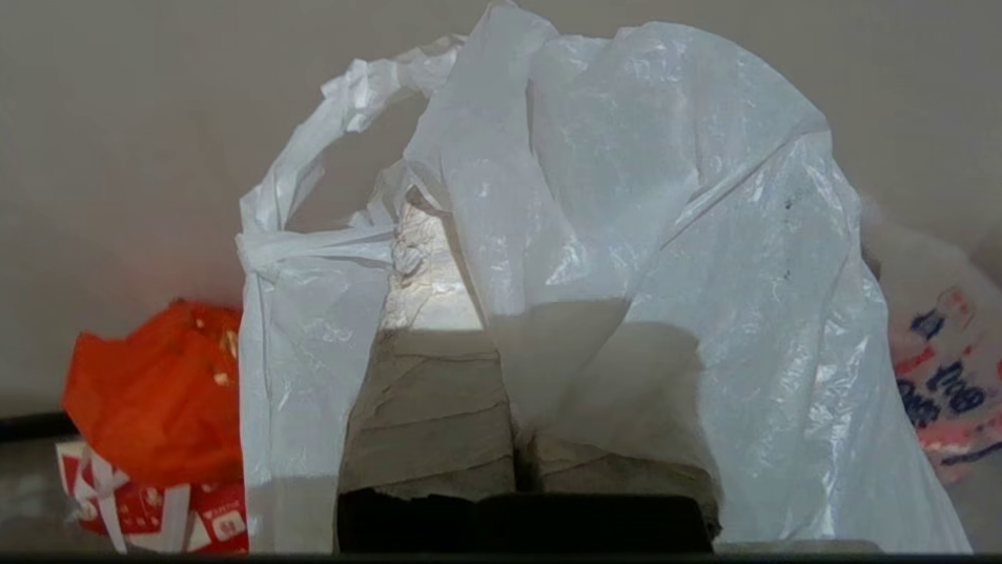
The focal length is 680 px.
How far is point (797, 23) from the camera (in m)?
0.637
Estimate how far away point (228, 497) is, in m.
0.735
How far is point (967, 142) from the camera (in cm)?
75.9
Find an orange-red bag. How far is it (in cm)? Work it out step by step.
Location: (150, 391)
Endpoints: (151, 318), (152, 484)
Span in pixels = √((152 - 151)² + (484 - 318)²) = 166 px
Physical span ≈ 17.5 cm
Depth = focal length × physical span / span in pixels = 680 × 17.5 / 166 = 71.7 cm
